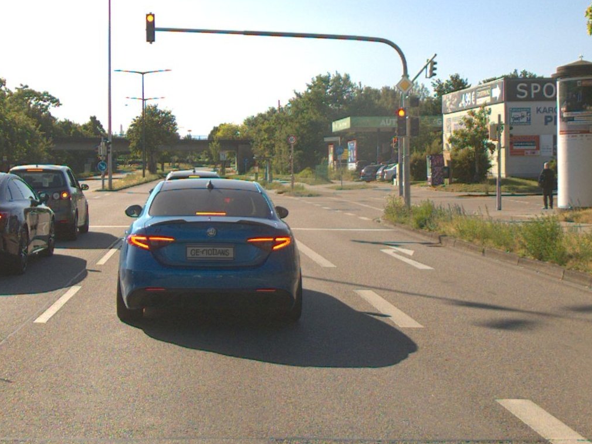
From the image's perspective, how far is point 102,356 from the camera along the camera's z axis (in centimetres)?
789

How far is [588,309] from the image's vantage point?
1135 cm

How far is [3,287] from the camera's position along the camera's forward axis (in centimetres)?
1213

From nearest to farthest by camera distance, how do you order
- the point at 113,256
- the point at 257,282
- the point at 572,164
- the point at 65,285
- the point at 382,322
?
the point at 257,282
the point at 382,322
the point at 65,285
the point at 113,256
the point at 572,164

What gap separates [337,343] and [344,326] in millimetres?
888

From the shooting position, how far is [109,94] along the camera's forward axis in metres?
64.5

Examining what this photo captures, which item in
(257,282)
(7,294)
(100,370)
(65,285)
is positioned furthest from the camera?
(65,285)

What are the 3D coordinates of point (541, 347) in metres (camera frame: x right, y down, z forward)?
(2.20, 1.07, 8.80)

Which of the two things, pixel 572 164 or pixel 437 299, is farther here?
pixel 572 164

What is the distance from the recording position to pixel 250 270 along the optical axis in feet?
29.4

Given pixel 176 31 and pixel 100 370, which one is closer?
pixel 100 370

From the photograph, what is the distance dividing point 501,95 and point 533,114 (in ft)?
7.41

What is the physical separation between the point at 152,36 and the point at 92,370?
72.7 feet

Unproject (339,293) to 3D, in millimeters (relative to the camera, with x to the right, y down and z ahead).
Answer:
(539, 857, 12094)

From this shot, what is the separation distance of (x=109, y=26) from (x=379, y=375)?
197ft

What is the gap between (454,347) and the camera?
8.74m

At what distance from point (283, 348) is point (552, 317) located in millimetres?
3596

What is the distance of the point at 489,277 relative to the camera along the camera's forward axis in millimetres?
14511

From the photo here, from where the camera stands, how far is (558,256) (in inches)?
609

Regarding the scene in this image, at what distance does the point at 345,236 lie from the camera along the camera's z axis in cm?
2314

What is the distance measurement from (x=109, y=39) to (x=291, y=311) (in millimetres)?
57639

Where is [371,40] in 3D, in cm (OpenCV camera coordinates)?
(234, -536, 2934)

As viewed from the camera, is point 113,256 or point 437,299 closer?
point 437,299
